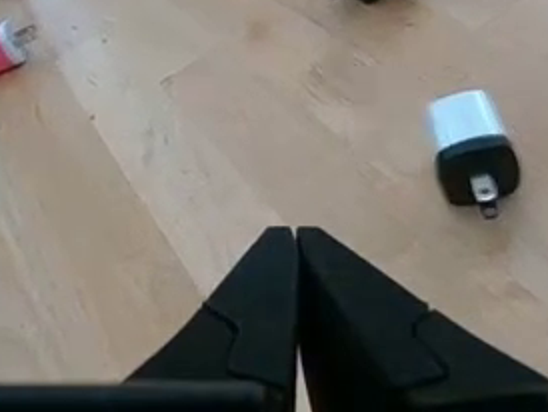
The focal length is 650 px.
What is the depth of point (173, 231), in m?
0.30
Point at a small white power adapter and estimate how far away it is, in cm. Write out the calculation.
Location: (477, 165)
Opposite edges: (436, 170), (509, 141)
Apparent span = √((509 − 436)² + (170 − 141)²) = 79 px
Actual span ≈ 2.7 cm
Distance from the camera = focal length × actual span ÷ apparent span = 650 × 2.7 ÷ 79 = 22.2 cm
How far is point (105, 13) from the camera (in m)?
0.49
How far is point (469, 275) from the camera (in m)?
0.23
